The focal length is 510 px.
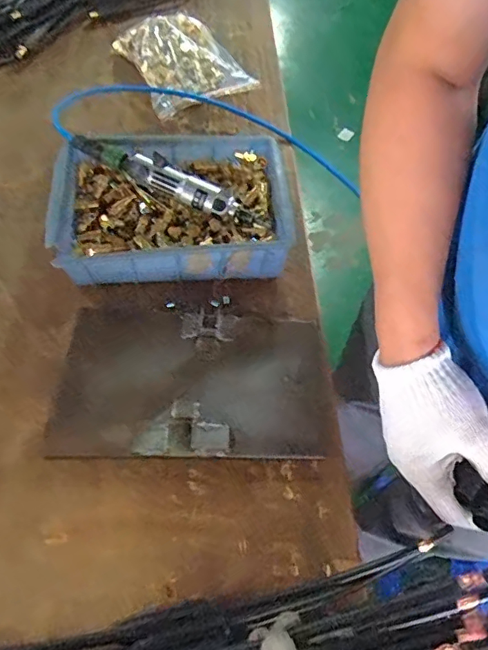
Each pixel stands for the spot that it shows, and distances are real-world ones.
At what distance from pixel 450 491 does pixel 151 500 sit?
298 millimetres

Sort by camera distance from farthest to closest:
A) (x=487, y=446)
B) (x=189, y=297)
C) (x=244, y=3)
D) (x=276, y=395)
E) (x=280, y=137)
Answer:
(x=244, y=3), (x=280, y=137), (x=189, y=297), (x=276, y=395), (x=487, y=446)

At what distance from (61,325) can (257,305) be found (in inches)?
9.73

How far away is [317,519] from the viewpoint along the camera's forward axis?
54.8cm

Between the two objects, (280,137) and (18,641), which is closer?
(18,641)

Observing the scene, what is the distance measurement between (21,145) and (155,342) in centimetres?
61.2

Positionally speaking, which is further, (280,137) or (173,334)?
(280,137)

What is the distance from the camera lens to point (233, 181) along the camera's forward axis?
0.729 m

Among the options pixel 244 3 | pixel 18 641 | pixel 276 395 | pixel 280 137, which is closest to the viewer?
pixel 18 641

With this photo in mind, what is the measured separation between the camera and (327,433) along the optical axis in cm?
58.7

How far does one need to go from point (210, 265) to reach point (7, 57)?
0.574 m

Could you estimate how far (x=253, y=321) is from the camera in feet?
2.124

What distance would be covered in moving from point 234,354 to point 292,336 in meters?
0.077

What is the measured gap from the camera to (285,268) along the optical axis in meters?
0.693

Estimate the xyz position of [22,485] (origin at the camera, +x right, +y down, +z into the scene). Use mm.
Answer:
(-227, 163, 546)

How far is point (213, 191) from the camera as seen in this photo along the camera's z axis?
647mm

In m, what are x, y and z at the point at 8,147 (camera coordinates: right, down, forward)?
(-0.450, -0.341, 0.967)

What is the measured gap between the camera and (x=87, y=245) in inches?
25.74

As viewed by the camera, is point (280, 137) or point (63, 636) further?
point (280, 137)

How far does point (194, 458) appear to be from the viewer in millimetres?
562

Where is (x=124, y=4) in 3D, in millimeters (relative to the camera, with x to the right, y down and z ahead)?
(-243, -654, 1001)

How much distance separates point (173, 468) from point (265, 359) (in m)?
0.162

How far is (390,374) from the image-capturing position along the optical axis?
401 mm
